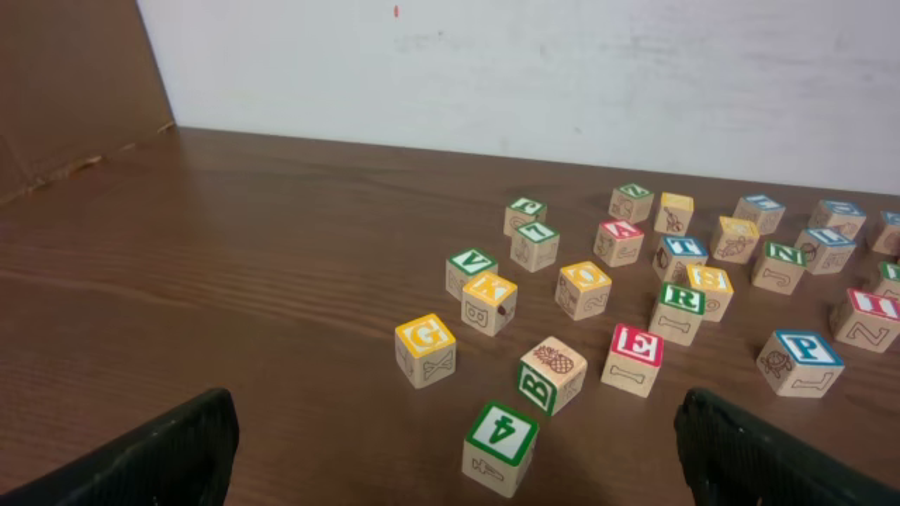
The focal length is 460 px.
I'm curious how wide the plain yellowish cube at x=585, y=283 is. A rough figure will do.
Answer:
4 centimeters
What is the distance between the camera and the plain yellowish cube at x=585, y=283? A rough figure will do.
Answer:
34 centimeters
